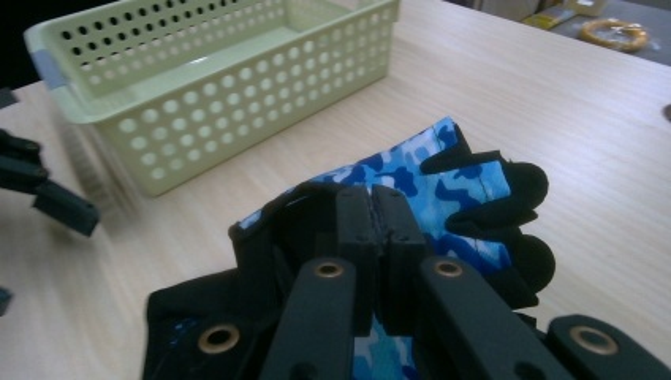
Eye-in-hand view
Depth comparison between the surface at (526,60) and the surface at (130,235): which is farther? The surface at (526,60).
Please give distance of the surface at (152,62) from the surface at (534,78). 421 mm.
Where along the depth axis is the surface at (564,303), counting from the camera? 201 mm.
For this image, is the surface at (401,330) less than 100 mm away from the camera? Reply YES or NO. YES.
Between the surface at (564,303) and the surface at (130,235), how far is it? 293 mm.
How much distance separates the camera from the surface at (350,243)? 73 mm.
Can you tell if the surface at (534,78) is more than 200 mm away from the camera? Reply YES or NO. YES.
